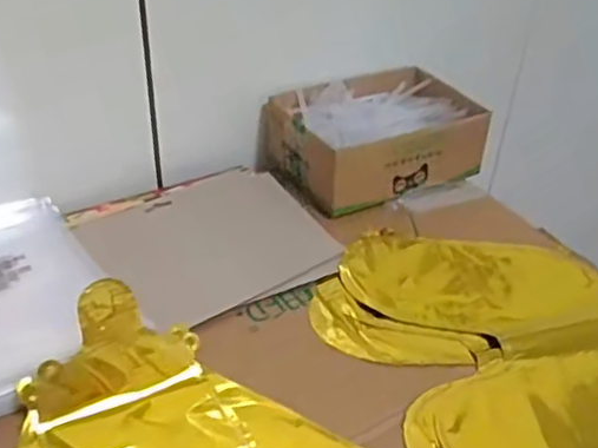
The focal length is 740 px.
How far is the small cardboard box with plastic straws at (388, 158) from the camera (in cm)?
74.0
